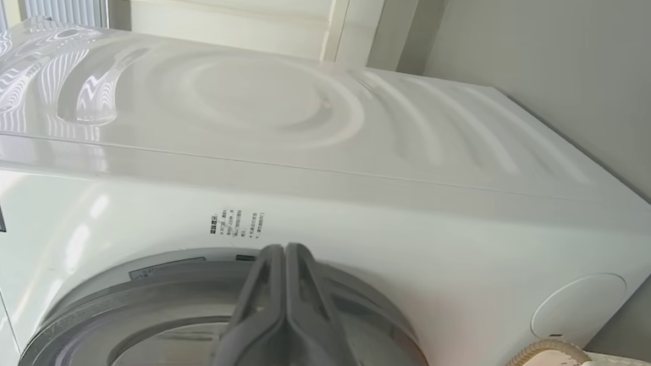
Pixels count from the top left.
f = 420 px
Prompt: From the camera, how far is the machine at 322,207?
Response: approximately 38 centimetres

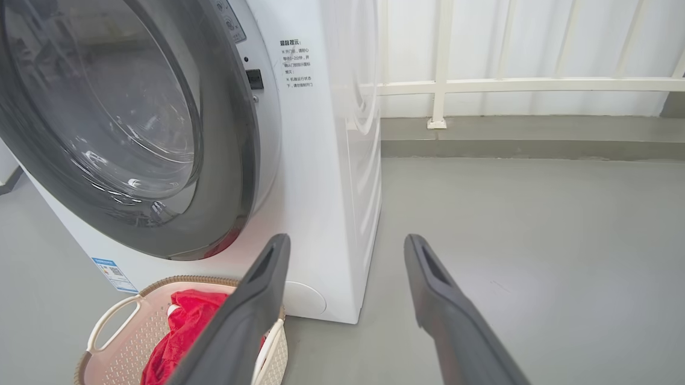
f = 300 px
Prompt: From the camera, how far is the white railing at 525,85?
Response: approximately 119 centimetres

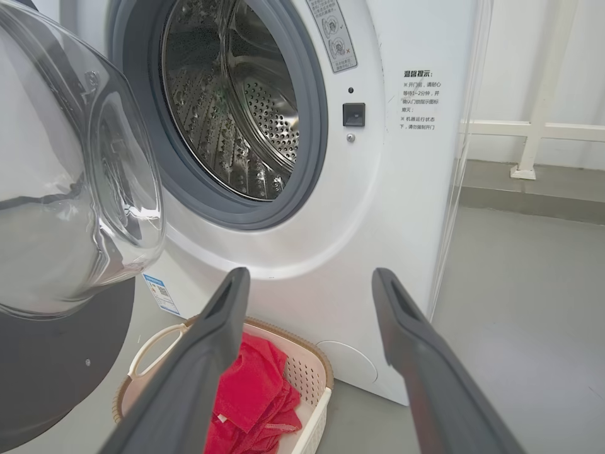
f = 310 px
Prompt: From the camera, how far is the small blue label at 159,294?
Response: approximately 72 centimetres

